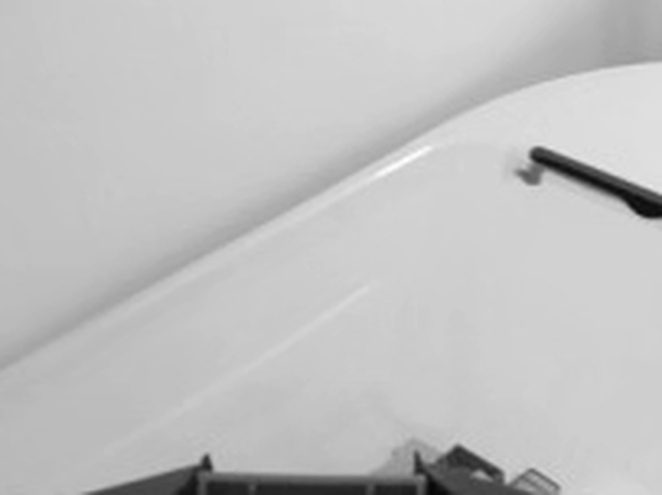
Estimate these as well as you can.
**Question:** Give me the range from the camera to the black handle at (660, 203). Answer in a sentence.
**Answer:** That's 23.2 cm.

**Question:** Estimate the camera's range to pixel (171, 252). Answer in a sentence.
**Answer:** The depth is 55.5 cm.

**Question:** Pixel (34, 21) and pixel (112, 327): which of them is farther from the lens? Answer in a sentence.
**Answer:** That would be pixel (112, 327).

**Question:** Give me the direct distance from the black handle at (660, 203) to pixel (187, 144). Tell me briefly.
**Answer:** Best guess: 37.4 cm.

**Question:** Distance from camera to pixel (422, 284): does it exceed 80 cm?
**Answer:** no

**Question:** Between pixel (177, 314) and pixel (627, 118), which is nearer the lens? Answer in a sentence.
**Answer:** That's pixel (177, 314).

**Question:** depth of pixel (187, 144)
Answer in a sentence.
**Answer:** It's about 53.2 cm away.

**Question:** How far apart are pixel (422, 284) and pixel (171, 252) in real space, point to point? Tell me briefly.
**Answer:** Looks like 19.2 cm.

